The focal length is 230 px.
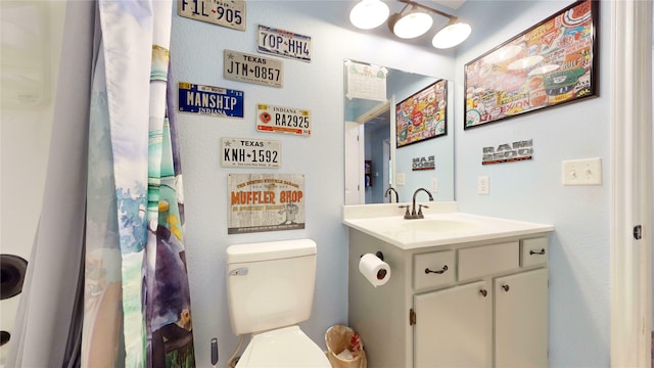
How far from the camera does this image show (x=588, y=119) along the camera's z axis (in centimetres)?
102

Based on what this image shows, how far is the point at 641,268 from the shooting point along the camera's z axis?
0.92 meters

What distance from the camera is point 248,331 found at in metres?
1.02

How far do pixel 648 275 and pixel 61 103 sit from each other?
212 centimetres

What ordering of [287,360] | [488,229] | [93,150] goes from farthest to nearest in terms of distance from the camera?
[488,229] → [287,360] → [93,150]

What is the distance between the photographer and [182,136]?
1076 mm

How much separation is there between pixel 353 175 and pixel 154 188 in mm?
952

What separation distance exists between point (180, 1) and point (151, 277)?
46.6 inches

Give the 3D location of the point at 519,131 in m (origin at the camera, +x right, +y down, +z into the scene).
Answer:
(1.04, -0.28, 1.26)

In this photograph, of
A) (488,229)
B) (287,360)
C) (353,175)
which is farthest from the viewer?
(353,175)

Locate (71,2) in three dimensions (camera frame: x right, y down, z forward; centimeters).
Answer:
(-73, -52, 66)

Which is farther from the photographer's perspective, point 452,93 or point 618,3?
point 452,93

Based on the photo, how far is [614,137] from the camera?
0.94 metres

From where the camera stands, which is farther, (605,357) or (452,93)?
(452,93)

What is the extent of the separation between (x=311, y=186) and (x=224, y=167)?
452 mm

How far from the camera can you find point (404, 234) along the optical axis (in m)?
0.99

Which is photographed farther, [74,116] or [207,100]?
[207,100]

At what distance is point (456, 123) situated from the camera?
1631 mm

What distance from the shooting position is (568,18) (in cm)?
106

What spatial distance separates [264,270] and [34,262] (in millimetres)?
685

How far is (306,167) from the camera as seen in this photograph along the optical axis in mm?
1282

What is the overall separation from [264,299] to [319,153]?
0.77 meters

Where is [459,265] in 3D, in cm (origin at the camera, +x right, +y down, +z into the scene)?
(55, 34, 97)
